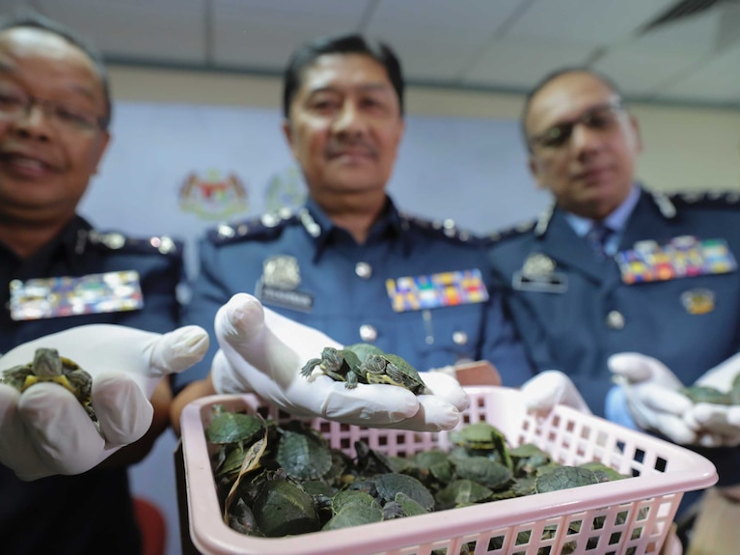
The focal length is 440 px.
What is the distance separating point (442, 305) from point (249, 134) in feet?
2.64

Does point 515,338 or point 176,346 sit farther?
point 515,338

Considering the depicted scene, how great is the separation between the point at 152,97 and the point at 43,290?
670mm

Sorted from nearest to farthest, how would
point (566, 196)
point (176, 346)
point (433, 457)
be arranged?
point (176, 346) < point (433, 457) < point (566, 196)

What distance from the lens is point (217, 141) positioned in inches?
50.8

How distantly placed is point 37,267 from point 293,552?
22.3 inches

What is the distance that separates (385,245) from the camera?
984 mm

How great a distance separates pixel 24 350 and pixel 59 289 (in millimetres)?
147

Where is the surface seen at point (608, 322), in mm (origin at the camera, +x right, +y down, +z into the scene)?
(559, 106, 1051)

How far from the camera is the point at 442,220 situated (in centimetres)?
157

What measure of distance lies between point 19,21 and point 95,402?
670 millimetres

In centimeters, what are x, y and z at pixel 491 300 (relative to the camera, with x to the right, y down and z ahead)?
(28, 5, 102)

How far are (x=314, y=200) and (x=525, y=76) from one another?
2.04ft

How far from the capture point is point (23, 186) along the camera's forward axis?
2.10 ft

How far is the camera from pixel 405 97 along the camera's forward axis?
1136 mm

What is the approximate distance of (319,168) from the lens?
93 centimetres

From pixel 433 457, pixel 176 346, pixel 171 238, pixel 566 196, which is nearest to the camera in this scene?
pixel 176 346

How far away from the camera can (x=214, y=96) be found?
1.12 metres

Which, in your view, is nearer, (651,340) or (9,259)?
(9,259)

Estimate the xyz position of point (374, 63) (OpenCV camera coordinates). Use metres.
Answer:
(0.01, -0.45, 0.92)

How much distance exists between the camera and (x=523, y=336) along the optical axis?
3.55 feet

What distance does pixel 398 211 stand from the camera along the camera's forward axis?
3.41 ft
